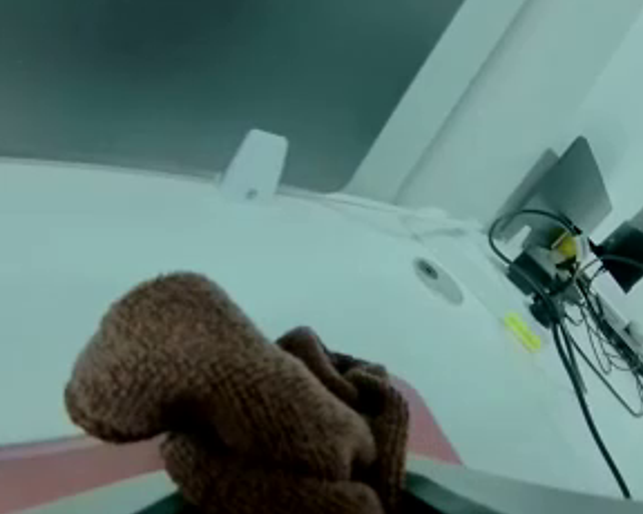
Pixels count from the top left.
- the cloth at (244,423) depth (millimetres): 59
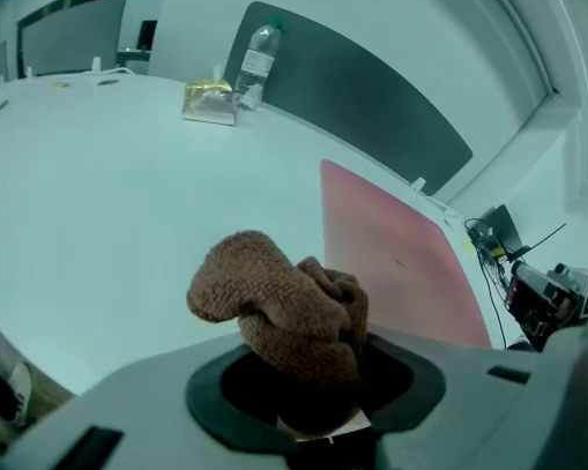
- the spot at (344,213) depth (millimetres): 248
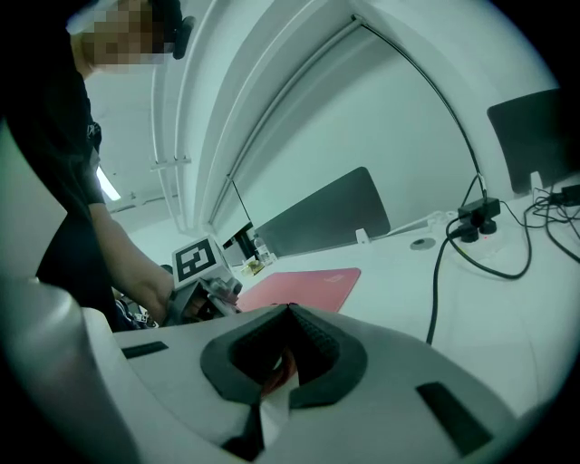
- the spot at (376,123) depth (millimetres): 460
